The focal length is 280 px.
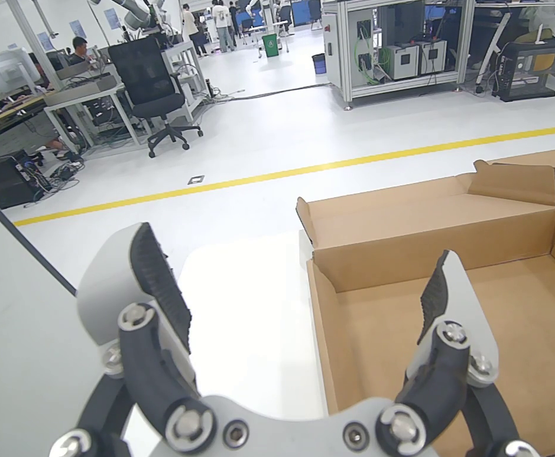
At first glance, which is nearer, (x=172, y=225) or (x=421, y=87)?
(x=172, y=225)

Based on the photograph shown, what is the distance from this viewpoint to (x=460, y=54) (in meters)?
2.670

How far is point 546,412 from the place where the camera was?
0.685ft

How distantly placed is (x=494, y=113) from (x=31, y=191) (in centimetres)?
440.2

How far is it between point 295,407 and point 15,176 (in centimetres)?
363.9

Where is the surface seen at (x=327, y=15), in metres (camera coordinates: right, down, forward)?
(0.504, -2.178, 2.852)

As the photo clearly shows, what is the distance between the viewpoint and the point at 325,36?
3.035 metres

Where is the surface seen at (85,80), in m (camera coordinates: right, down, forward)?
(-2.263, -1.750, 3.373)

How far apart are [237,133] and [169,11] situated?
2543 millimetres

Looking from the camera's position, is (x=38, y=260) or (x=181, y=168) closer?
(x=38, y=260)

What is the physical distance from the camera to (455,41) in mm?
2719

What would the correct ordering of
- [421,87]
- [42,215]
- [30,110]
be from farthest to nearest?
[30,110]
[421,87]
[42,215]

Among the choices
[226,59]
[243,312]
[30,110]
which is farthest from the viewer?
[226,59]

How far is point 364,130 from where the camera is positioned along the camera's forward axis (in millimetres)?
2456

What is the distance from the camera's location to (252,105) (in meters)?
3.718

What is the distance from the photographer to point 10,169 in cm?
272.2

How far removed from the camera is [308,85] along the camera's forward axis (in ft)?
12.955

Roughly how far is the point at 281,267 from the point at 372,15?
313.7 centimetres

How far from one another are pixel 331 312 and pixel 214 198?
1.875m

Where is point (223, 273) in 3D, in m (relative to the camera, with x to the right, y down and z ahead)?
(-0.085, 0.071, 0.445)

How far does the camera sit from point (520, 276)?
32.0 cm

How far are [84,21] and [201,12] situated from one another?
6.532 ft

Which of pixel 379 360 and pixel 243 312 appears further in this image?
pixel 243 312
